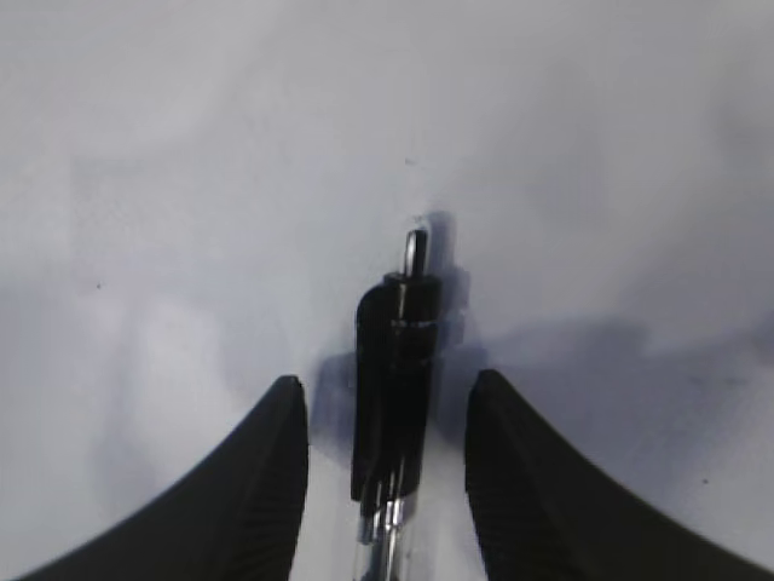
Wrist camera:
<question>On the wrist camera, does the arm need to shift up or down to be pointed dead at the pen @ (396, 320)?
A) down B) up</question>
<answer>B) up</answer>
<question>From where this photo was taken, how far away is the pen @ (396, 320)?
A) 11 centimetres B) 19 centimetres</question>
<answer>A) 11 centimetres</answer>
